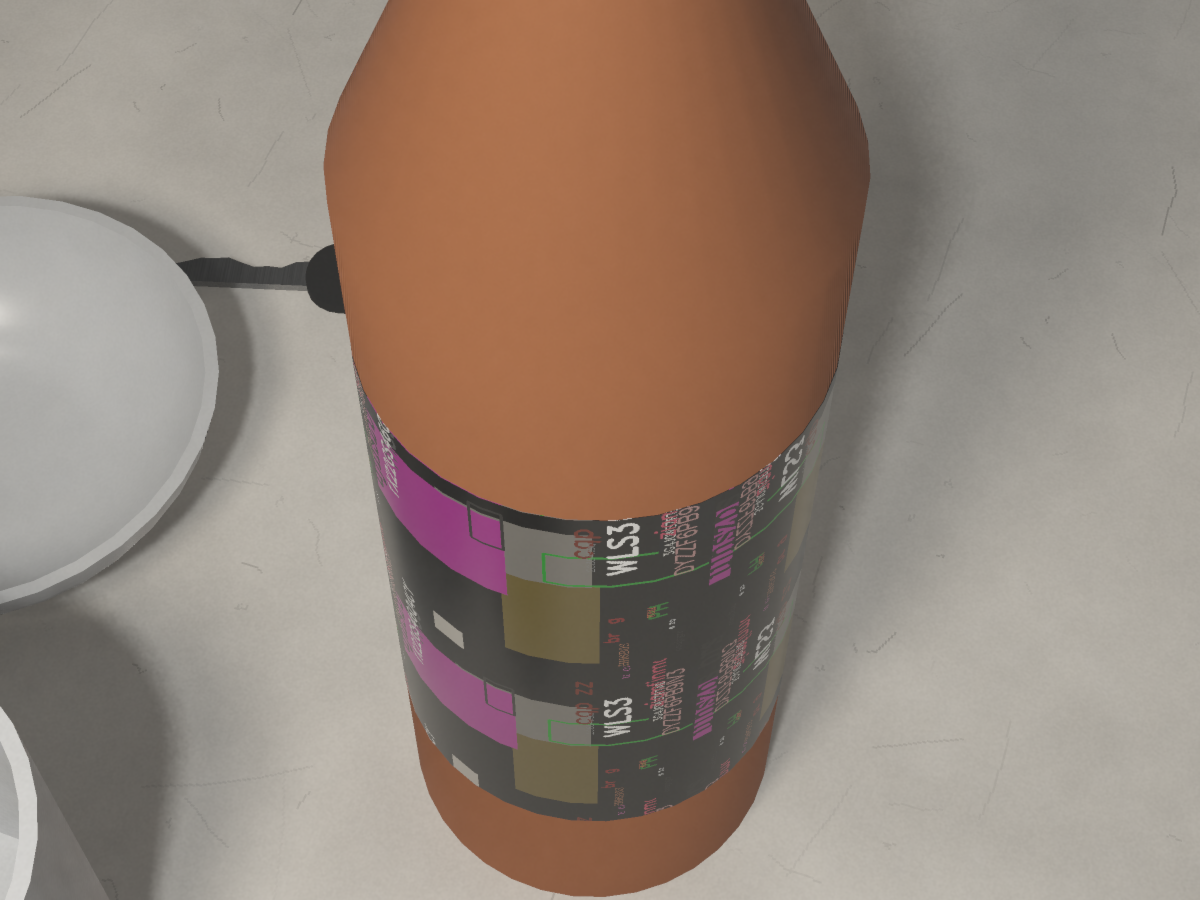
Q1. How far is the point at [1107, 235] beyond the point at [100, 890] as seen from the camera? Answer in a sentence.
A1. Measured from the camera, the point at [1107, 235] sits behind the point at [100, 890] by 4.9 inches.

Q2. For this photo, is the point at [287, 233] or the point at [705, 798] closer to the camera? Answer in a sentence.
A2. Between the point at [287, 233] and the point at [705, 798], the one more in the foreground is the point at [705, 798].

Q3. How much distance lies between the point at [1110, 780] and the point at [338, 512], point to point? Answer in a sentence.
A3. The straight-line distance between the point at [1110, 780] and the point at [338, 512] is 7.2 inches.

Q4. Which has the larger distance to the camera, the point at [739, 727] or the point at [338, 512]? Answer in a sentence.
A4. Between the point at [739, 727] and the point at [338, 512], the one lying at greater depth is the point at [338, 512].

